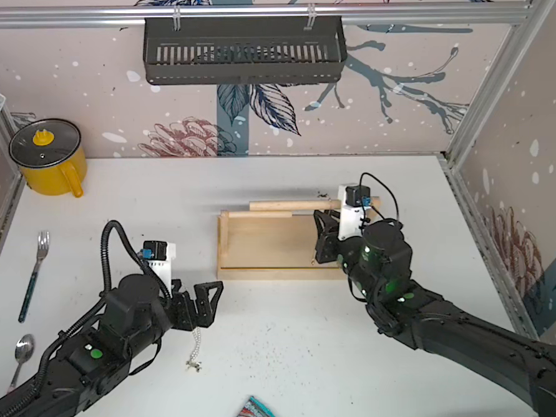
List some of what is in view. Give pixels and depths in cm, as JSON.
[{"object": "teal handled fork", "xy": [43, 240], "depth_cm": 105.5}, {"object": "black hanging metal basket", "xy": [204, 50], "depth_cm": 107.7}, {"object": "yellow pot with lid", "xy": [50, 155], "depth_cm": 108.1}]
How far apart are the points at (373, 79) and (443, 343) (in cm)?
70.6
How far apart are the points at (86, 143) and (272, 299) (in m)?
0.645
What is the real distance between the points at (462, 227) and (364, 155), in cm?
31.4
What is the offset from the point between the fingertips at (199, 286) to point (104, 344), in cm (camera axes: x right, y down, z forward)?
-12.8, 4.7, -17.7
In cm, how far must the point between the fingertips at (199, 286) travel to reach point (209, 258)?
22.7
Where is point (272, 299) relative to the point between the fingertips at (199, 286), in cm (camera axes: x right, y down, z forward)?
15.1, 6.1, 16.8
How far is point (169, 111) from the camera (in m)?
1.172
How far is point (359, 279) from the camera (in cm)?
70.7
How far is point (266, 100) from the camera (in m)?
1.147
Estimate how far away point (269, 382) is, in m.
0.859
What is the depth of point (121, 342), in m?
0.608
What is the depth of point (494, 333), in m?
0.536
